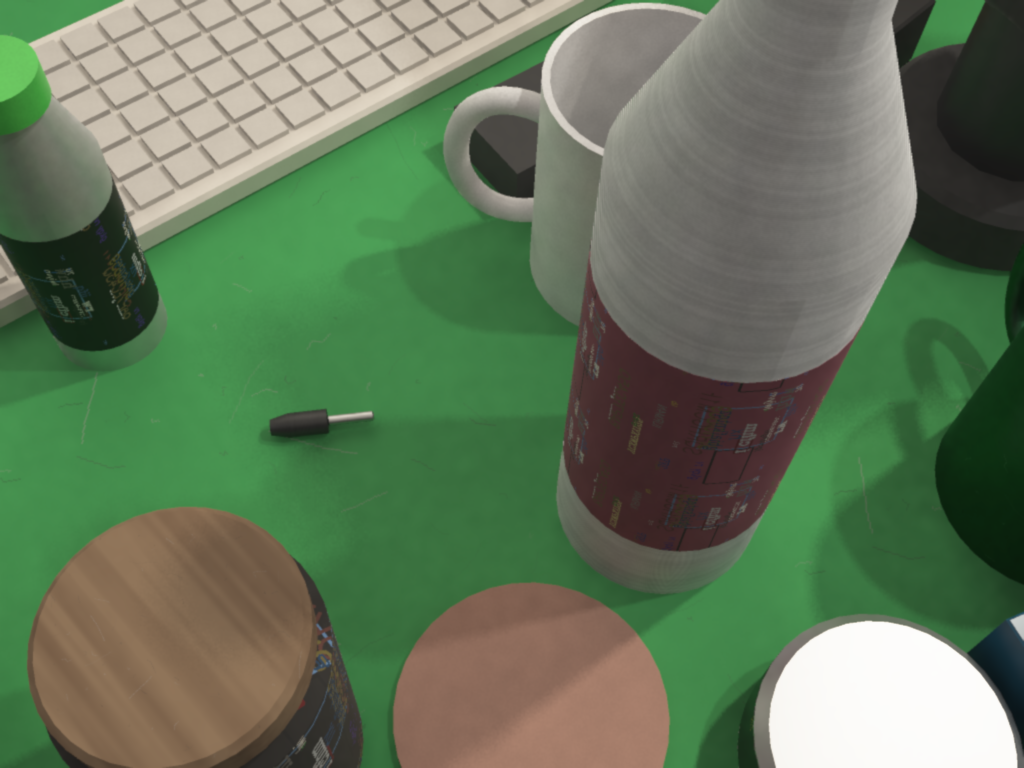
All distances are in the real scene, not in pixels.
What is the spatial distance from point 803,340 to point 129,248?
259 mm

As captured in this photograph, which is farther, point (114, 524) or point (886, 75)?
point (114, 524)

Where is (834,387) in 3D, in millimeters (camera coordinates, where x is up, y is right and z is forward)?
(-1, 131, 467)

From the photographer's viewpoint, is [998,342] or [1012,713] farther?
[998,342]

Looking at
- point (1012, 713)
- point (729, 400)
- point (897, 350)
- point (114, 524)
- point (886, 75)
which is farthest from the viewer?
point (897, 350)

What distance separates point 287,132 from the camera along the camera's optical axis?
509mm

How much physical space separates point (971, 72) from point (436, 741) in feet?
1.087

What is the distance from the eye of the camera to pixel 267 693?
274mm

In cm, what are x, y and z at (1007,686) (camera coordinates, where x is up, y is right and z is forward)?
(-9.9, 16.2, 37.7)

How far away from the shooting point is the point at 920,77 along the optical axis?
0.509m

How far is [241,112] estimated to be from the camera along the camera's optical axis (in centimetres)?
51.2

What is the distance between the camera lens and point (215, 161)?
1.634 feet

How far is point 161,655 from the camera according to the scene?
27.8cm

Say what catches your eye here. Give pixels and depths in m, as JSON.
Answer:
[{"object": "plug", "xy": [313, 422], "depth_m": 0.442}]

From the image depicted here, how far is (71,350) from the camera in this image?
45.2 cm

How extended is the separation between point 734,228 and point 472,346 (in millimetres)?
231

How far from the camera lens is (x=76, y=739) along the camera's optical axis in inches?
10.54

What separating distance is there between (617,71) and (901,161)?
0.214 meters
